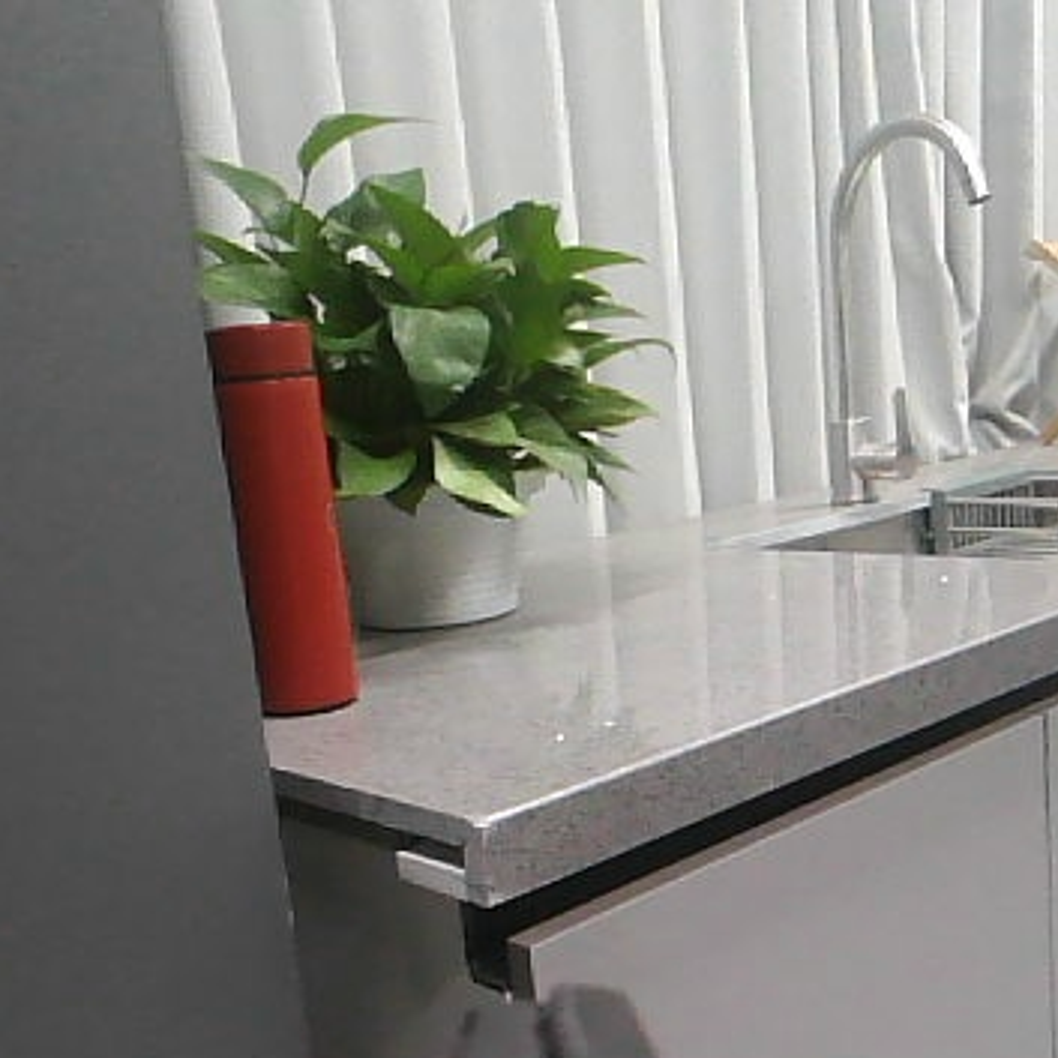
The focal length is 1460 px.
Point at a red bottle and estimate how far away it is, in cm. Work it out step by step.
Location: (283, 523)
Edges: (257, 325), (315, 711)
Size in the image = √((315 - 257)² + (711 - 325)²) = 390 px
Physical size ≈ 23.8 cm
Distance = focal length × physical size / size in the image = 1460 × 23.8 / 390 = 89.1 cm
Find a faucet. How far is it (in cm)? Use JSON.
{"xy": [855, 463], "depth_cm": 173.9}
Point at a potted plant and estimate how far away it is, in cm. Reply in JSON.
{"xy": [463, 343], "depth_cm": 104.3}
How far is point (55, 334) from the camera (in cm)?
51.8
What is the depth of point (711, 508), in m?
1.717
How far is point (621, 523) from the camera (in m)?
1.630
